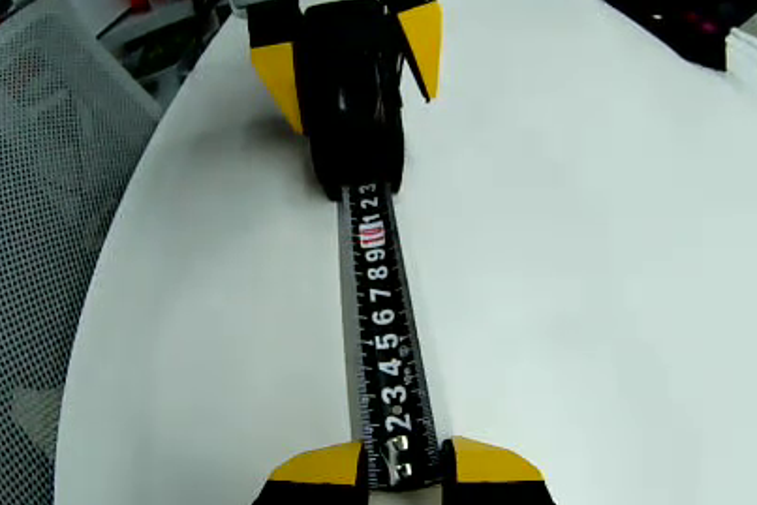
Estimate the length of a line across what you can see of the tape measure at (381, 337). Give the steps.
True size: about 2.4 cm
Opposite edges: (349, 343), (415, 331)
Size in the image = sqrt((415 - 349)^2 + (343 - 331)^2) = 67 px
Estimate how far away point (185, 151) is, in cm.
23.6
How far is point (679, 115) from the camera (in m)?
0.26
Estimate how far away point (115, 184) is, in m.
0.24
